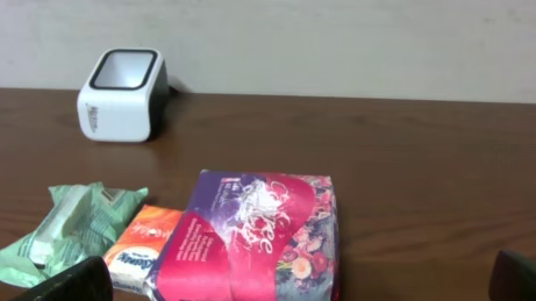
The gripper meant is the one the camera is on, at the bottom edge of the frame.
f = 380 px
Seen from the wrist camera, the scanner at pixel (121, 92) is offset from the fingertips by eight inches to the left.
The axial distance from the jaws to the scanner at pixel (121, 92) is fourteen inches.
